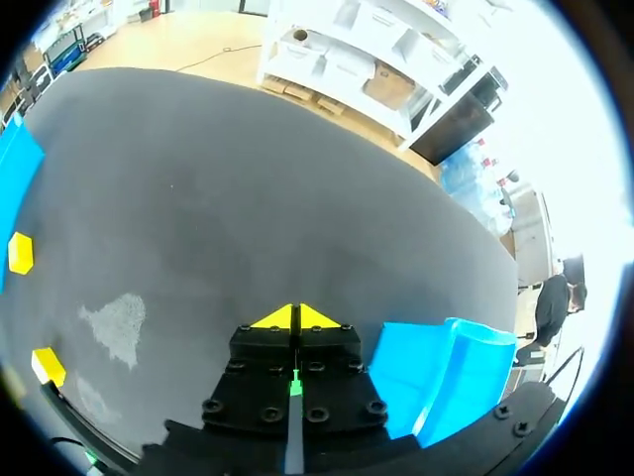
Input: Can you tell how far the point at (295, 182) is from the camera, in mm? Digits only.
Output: 162
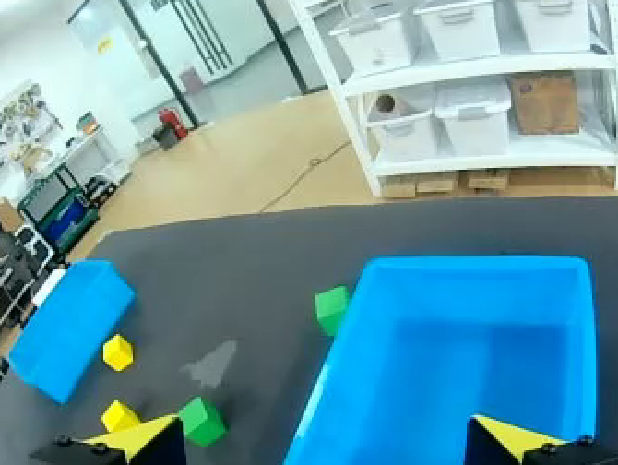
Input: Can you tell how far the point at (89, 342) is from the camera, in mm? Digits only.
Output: 501
